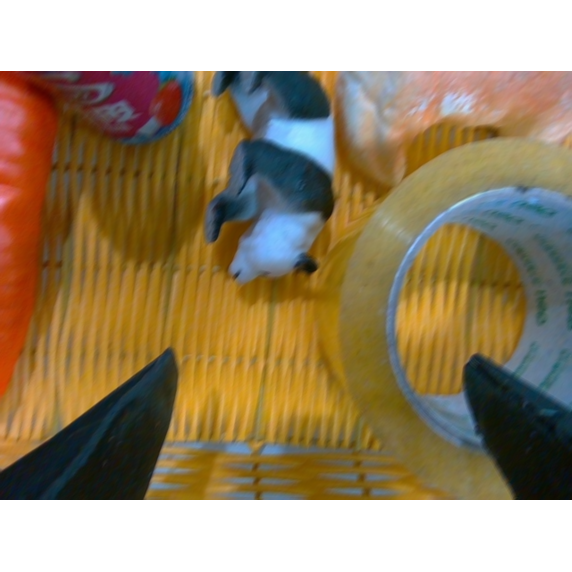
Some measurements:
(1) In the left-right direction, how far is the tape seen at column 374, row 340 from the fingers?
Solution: Right 1.7 cm.
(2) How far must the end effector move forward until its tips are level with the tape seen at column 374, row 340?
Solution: About 0.5 cm.
